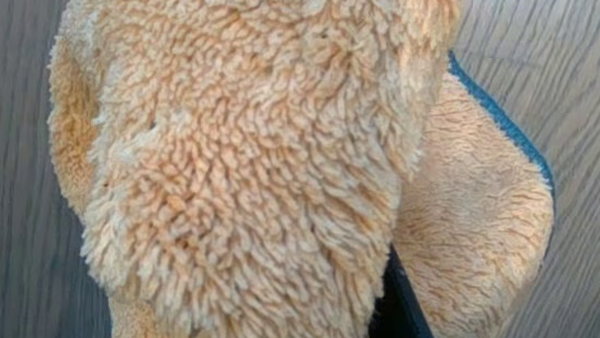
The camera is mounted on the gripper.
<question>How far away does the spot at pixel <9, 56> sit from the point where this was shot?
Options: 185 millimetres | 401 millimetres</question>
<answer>401 millimetres</answer>
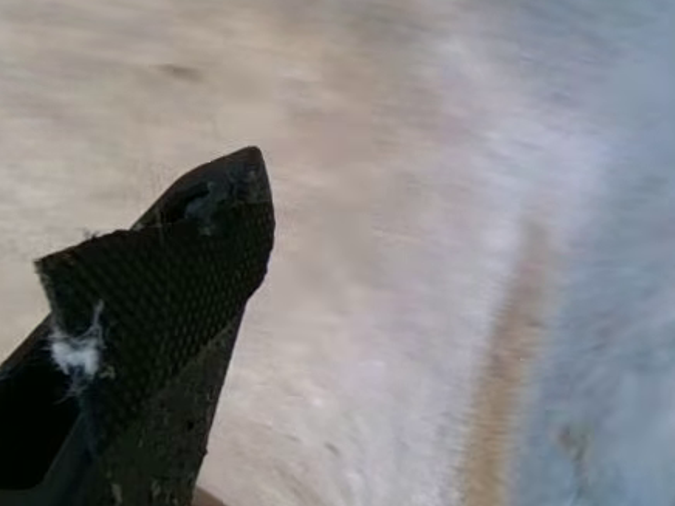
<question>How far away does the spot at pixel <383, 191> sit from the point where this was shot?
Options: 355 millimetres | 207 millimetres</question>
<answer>207 millimetres</answer>
